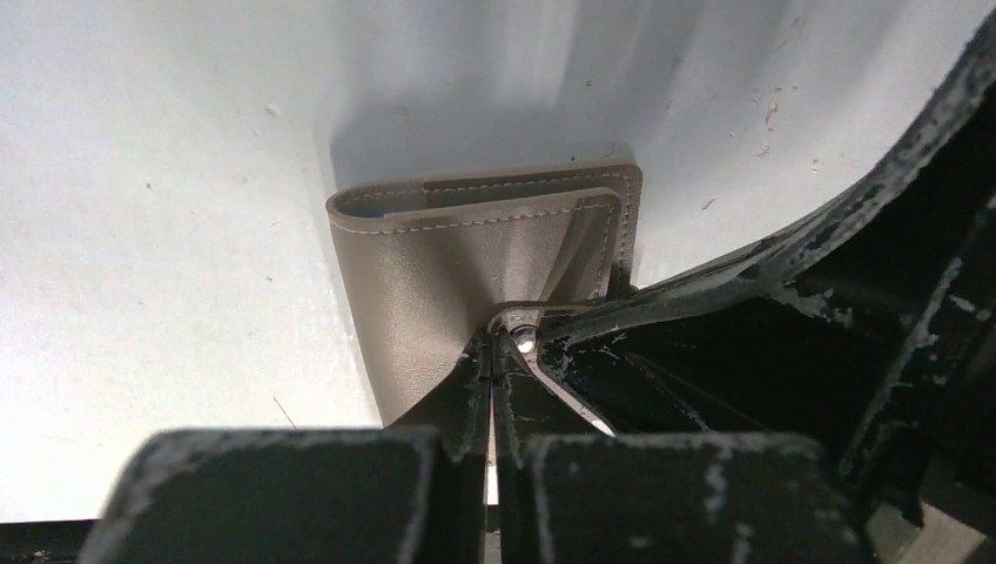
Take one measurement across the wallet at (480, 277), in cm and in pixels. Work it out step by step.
True span ≈ 7.8 cm
Edges: (351, 310), (634, 239)
Span in the image = sqrt((634 - 351)^2 + (310 - 239)^2) = 292 px
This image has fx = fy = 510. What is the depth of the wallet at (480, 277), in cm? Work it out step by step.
Distance from the camera = focal length * true span / span in the image = 510 * 7.8 / 292 = 13.6 cm
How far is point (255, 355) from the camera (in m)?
0.149
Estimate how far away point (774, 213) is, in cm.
13.7
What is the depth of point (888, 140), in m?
0.126
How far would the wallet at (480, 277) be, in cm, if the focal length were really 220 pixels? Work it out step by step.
Distance from the camera = focal length * true span / span in the image = 220 * 7.8 / 292 = 5.9 cm
